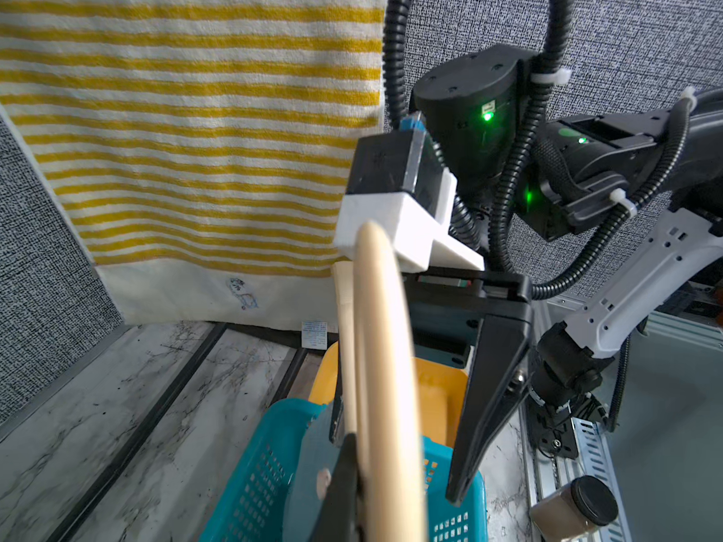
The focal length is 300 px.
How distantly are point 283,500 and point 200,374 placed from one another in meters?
0.226

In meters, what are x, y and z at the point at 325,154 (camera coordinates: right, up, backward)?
(-0.032, 0.095, -0.267)

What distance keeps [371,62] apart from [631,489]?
62.8cm

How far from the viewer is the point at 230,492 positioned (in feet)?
0.960

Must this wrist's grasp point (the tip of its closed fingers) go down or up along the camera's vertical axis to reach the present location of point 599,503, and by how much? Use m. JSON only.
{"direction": "down", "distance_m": 0.188}

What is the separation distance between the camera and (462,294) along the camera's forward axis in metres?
0.151

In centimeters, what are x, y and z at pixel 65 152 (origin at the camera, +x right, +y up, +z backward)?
(-25.8, 9.7, -26.5)

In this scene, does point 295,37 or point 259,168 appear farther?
point 259,168

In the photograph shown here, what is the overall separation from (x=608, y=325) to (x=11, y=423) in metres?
0.805

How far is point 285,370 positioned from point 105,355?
0.949ft

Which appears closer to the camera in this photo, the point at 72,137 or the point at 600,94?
the point at 72,137

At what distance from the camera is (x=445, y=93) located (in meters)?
0.161

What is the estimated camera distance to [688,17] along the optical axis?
457mm

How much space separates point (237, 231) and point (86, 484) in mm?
351

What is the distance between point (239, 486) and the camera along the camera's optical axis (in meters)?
0.298

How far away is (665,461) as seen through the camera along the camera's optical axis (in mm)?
474

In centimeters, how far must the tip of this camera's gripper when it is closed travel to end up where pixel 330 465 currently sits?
11.2

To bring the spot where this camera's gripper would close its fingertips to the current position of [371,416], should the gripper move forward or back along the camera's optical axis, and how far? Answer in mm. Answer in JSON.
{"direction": "back", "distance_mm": 31}

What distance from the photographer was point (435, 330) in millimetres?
178

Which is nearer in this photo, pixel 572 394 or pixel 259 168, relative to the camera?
pixel 259 168

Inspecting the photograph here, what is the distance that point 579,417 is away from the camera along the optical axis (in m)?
0.510

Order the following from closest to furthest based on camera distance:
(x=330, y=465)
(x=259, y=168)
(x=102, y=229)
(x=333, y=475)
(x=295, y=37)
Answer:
(x=333, y=475) → (x=330, y=465) → (x=295, y=37) → (x=259, y=168) → (x=102, y=229)

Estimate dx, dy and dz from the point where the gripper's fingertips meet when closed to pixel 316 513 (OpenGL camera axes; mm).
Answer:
(-27, -82, -82)

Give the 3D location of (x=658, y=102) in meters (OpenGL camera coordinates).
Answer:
(0.507, 0.271, -0.522)

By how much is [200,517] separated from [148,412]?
0.164m

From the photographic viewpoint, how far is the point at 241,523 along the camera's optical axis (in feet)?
0.994

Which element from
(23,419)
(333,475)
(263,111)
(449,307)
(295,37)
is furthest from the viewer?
(23,419)
